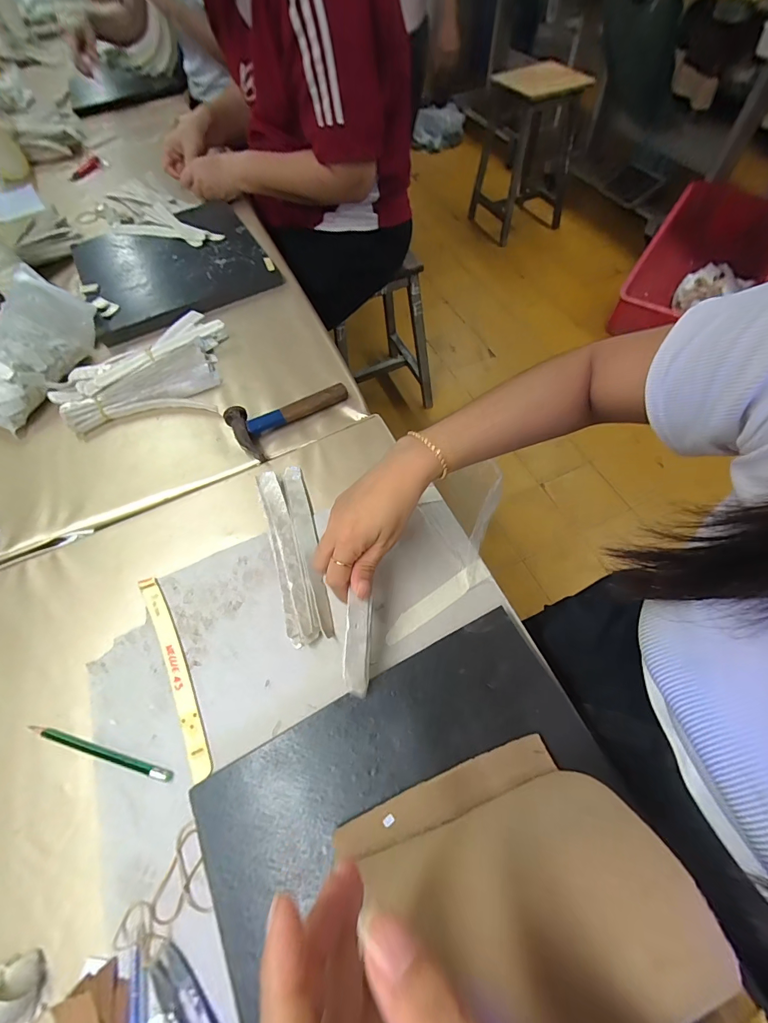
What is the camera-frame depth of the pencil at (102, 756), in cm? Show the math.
Edges: (31, 726), (173, 779)
Actual size across the view ≈ 13.3 cm
Size in the image = √((173 - 31)² + (779 - 726)²) = 152 px
Focal length ≈ 400 px
Depth = focal length × actual size / size in the image = 400 × 13.3 / 152 = 35.0 cm
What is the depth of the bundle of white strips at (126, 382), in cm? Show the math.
Edges: (48, 390), (217, 359)
Actual size across the view ≈ 24.8 cm
Size in the image = √((217 - 48)² + (390 - 359)²) = 172 px
Depth = focal length × actual size / size in the image = 400 × 24.8 / 172 = 57.7 cm
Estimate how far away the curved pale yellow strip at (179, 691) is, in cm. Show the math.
Edges: (150, 578), (205, 779)
Actual size across the view ≈ 20.2 cm
Size in the image = √((205 - 150)² + (779 - 578)²) = 208 px
Depth = focal length × actual size / size in the image = 400 × 20.2 / 208 = 38.8 cm
